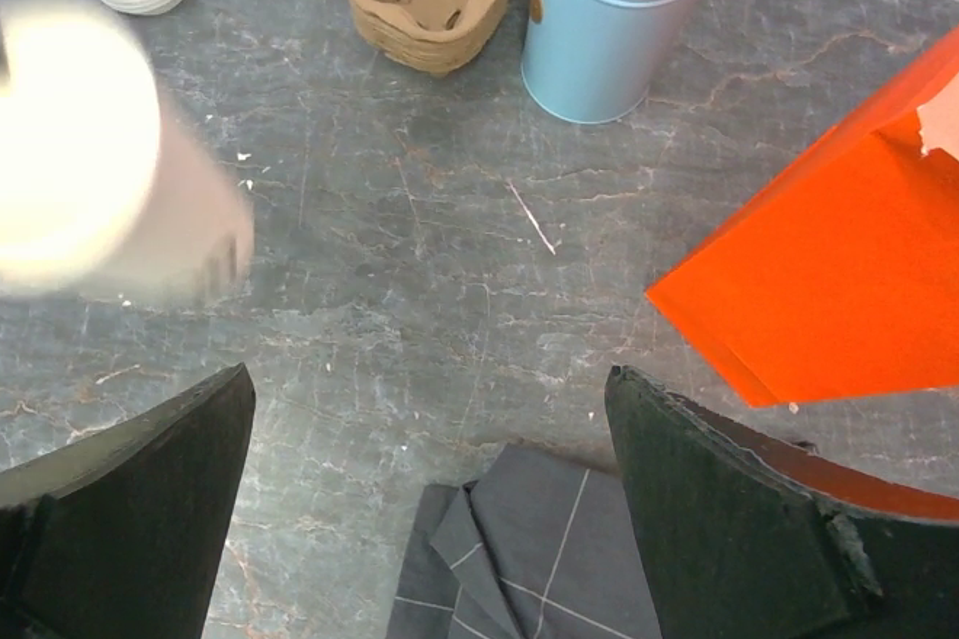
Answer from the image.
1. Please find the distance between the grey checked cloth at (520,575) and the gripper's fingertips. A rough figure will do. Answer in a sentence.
The Euclidean distance from the gripper fingertips to the grey checked cloth at (520,575) is 271 mm.
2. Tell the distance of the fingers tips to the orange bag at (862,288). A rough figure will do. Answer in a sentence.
Right now, the orange bag is 231 mm from the gripper tips.
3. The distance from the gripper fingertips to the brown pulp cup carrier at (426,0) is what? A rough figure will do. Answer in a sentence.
Right now, the brown pulp cup carrier at (426,0) is 419 mm from the gripper tips.
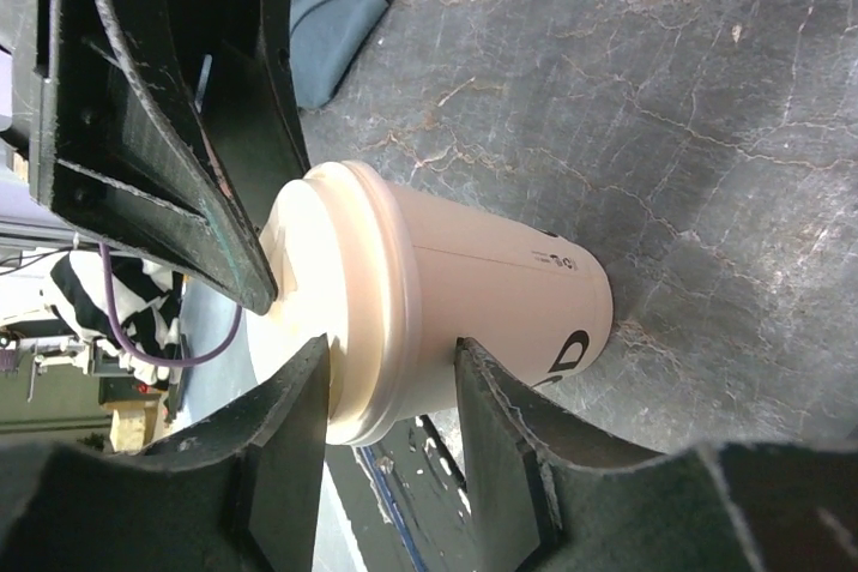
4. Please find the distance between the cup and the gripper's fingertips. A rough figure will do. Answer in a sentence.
The Euclidean distance from the gripper fingertips to the cup is 27 mm.
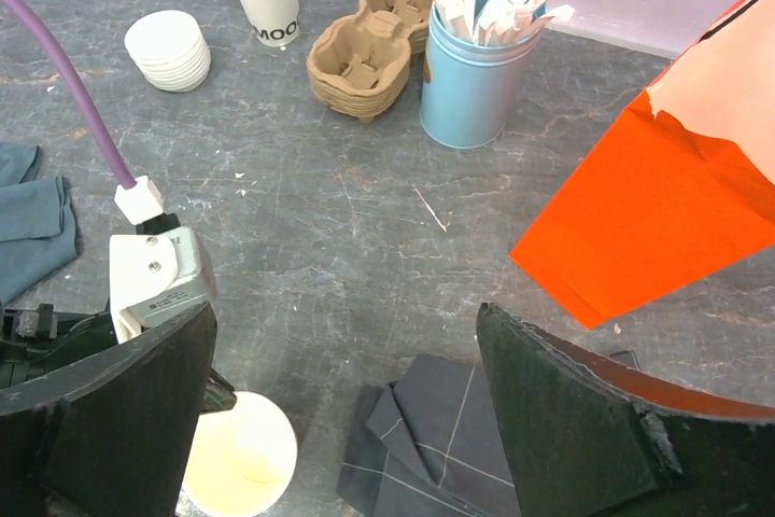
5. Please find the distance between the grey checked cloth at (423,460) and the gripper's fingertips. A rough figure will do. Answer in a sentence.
The Euclidean distance from the gripper fingertips to the grey checked cloth at (423,460) is 290 mm.
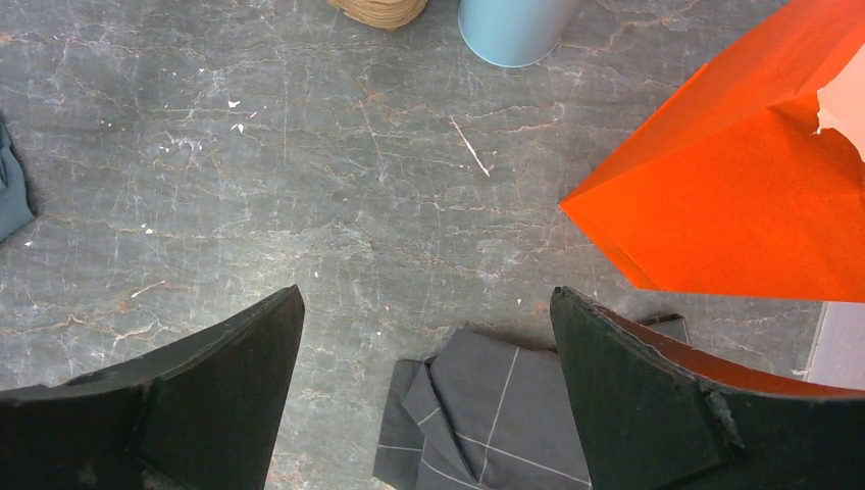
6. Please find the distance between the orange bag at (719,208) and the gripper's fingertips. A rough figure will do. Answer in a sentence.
The Euclidean distance from the gripper fingertips to the orange bag is 190 mm.
